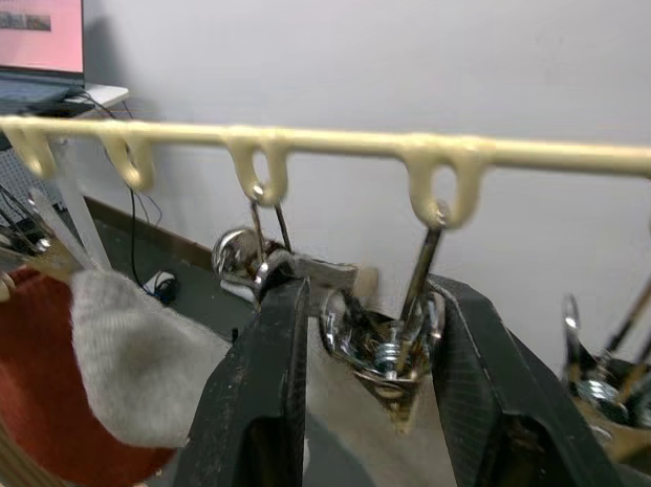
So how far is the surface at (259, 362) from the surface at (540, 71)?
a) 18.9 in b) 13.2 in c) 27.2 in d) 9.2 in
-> c
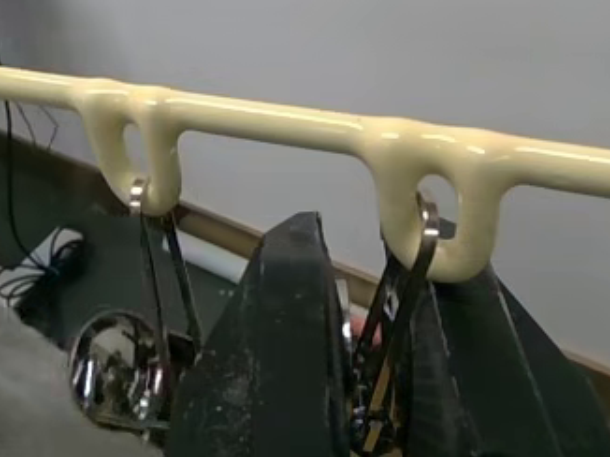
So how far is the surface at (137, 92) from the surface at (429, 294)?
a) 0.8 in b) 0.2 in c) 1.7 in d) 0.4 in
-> c
